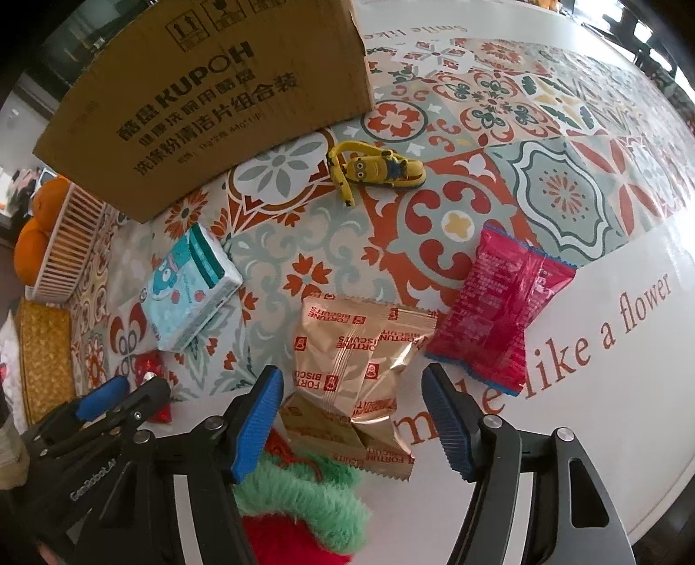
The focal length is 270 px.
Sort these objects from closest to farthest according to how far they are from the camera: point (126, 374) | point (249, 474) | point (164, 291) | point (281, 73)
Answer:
point (249, 474), point (281, 73), point (164, 291), point (126, 374)

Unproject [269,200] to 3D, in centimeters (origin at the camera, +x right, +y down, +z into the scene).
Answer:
(-5.7, -6.8, 17.0)

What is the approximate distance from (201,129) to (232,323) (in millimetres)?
133

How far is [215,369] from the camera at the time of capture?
15.3 centimetres

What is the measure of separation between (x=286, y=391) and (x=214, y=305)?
0.221 feet

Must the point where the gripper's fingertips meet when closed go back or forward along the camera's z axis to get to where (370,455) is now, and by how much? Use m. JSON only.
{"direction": "back", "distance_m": 0.024}

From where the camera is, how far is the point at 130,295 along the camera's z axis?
0.186 metres

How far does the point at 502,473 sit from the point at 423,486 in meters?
0.088

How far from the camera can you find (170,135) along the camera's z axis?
12.3cm

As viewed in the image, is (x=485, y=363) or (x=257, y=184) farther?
(x=257, y=184)

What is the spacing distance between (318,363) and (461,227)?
0.351 ft

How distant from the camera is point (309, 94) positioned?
136mm

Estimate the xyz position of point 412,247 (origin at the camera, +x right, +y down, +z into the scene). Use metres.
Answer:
(0.034, -0.029, 0.144)

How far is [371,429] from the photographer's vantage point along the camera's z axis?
0.098m

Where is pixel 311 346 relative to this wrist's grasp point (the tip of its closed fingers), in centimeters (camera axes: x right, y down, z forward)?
(-1.9, -1.6, -1.4)

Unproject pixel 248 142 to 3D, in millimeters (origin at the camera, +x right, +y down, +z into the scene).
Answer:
(-75, -114, 161)

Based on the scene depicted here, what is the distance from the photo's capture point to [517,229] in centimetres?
13.4

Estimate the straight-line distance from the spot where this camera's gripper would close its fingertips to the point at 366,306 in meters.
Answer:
0.034

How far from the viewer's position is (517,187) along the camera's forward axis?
13.8 centimetres

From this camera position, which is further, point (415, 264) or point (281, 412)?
point (415, 264)

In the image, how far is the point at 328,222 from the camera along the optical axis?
0.157 meters

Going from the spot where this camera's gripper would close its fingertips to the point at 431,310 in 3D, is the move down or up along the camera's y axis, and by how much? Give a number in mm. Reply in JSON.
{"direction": "up", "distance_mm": 31}

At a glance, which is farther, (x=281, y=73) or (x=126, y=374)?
(x=126, y=374)

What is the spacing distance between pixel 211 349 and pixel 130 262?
14.9 centimetres

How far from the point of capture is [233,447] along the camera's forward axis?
0.066m

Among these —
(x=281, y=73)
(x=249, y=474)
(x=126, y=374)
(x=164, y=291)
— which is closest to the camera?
(x=249, y=474)

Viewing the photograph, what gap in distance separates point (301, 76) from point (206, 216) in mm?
124
